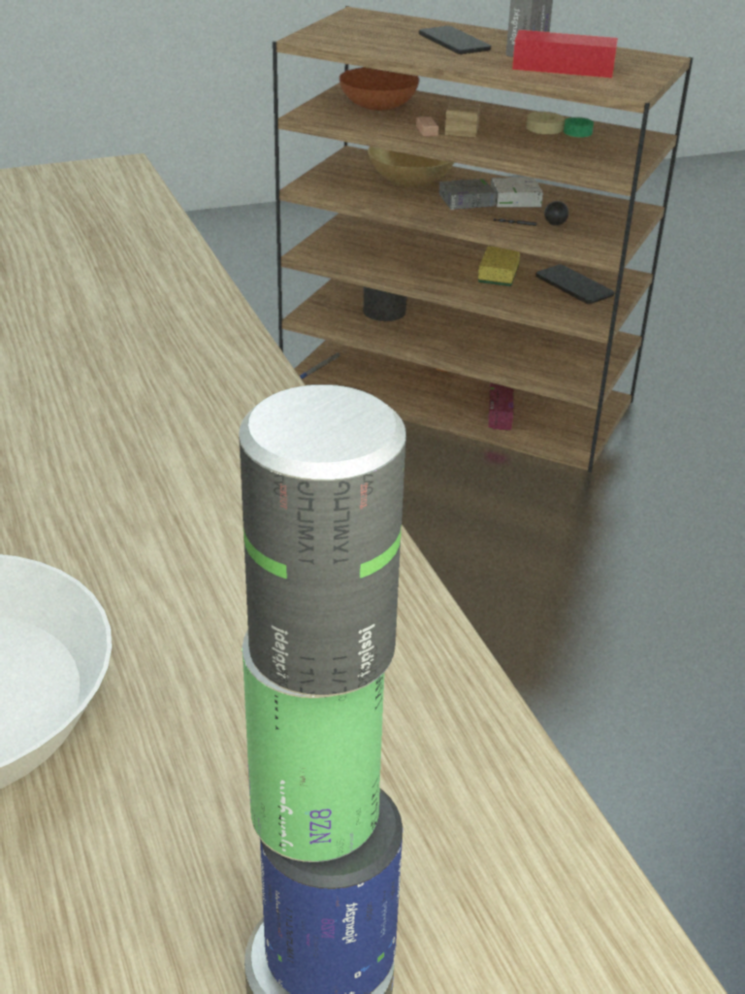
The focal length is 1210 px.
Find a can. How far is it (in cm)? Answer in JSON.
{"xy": [312, 766], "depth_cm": 55.8}
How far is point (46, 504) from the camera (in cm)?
108.5
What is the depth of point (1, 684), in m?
0.895
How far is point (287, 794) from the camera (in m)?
0.573
